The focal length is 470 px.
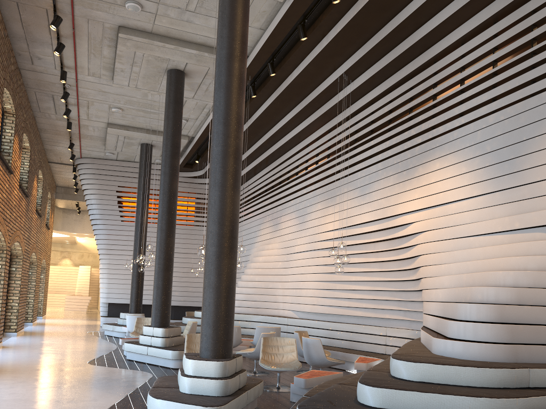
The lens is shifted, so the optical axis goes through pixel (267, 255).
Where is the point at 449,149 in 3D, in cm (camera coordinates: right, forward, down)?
(266, 685, -155)

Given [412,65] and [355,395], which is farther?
[412,65]

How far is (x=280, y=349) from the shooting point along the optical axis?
7.57m

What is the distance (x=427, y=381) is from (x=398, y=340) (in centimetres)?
512

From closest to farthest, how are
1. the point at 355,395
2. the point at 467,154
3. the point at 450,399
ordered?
the point at 450,399 < the point at 355,395 < the point at 467,154

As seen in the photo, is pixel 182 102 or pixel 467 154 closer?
pixel 467 154

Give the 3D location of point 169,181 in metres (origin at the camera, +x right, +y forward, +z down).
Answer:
(-1.99, 9.51, -1.49)

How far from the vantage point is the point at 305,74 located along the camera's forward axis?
919cm

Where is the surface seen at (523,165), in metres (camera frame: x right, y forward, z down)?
(3.07, 5.64, -1.07)

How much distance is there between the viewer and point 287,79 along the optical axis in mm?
9743

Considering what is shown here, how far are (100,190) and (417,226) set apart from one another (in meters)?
13.1

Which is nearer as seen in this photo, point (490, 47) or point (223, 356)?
point (223, 356)

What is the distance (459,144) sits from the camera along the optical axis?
21.9 feet

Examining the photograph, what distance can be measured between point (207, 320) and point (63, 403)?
87.0 inches

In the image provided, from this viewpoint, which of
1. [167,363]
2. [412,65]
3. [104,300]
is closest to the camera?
[412,65]

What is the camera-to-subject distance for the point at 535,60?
560 centimetres

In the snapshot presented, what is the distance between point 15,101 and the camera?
33.4ft

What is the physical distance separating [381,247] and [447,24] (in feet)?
12.4

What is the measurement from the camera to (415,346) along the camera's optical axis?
540cm

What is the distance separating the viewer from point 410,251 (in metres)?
7.80

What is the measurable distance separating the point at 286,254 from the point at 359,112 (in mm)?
4228

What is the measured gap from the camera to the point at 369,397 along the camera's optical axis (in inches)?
151

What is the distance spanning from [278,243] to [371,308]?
3860 mm
